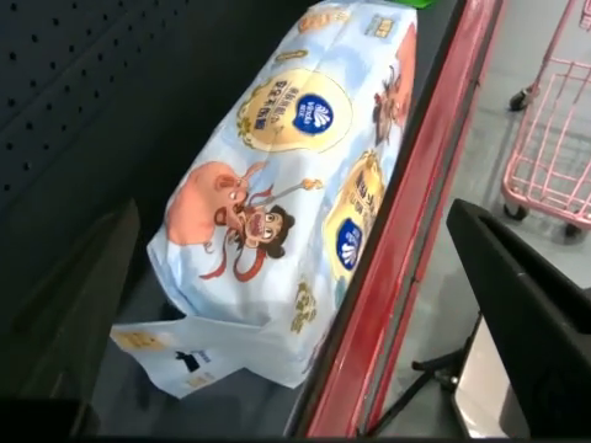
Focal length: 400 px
Can you tell me which is farther away, the spot at 84,137 or the spot at 280,277? Answer: spot at 84,137
Estimate the true distance between the spot at 84,137 and the spot at 587,191. In cm, please. Number only. Answer: 148.8
Compute the depth of the spot at 286,325 in camera coordinates. In cm, please. Number only. Answer: 16.1
The spot at 367,298 — depth? In cm, please. Number only. Answer: 25.7
What is the depth value of the spot at 313,105? In cm, please. Number only. Answer: 19.6
I need to know: is the spot at 587,191 over 66 cm from the camera? Answer: Yep
From the camera, how far is the spot at 46,70? In cm, please. Number only. Answer: 34.2
